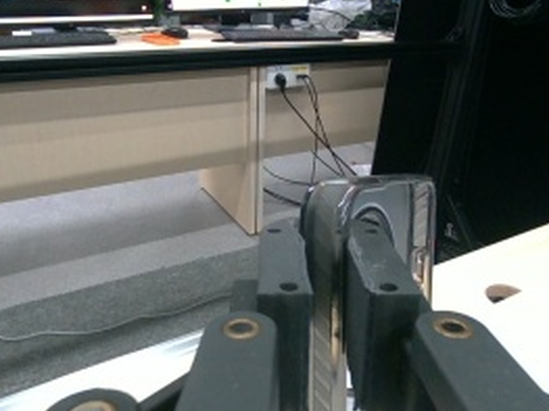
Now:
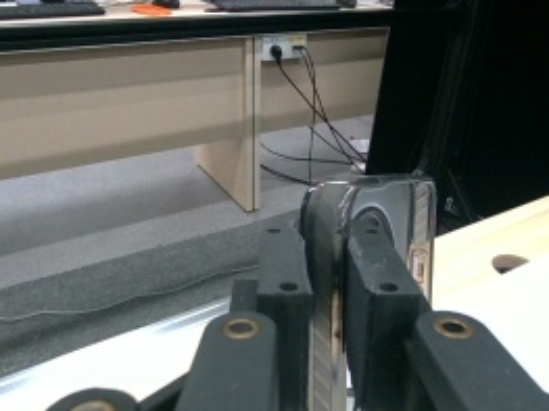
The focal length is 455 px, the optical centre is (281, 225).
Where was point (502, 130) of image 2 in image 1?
[500, 159]
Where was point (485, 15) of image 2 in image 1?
[483, 48]
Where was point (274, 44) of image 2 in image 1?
[278, 73]
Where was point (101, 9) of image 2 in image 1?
[112, 38]
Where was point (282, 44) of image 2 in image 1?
[286, 73]
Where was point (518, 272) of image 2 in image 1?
[511, 301]
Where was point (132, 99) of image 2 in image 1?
[140, 124]
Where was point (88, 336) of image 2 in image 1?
[90, 357]
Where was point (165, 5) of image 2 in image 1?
[174, 34]
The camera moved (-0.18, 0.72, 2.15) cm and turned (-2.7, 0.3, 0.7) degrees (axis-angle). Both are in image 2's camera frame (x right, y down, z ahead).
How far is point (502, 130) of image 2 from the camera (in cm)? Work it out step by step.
Match in image 1: (500, 159)
Lens distortion: small
With the camera's turn undone = (500, 159) rotated by (2.7, -0.3, -0.7) degrees = (498, 134)
Parallax in x = 498 - 502 = -4 px, too small to triangulate
Estimated depth ≈ 132.5 cm
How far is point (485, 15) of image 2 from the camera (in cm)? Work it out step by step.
Match in image 1: (483, 48)
Lens distortion: small
With the camera's turn undone = (483, 48) rotated by (2.7, -0.3, -0.7) degrees = (482, 21)
Parallax in y = 21 - 15 = 6 px, too small to triangulate
Estimated depth ≈ 123.0 cm
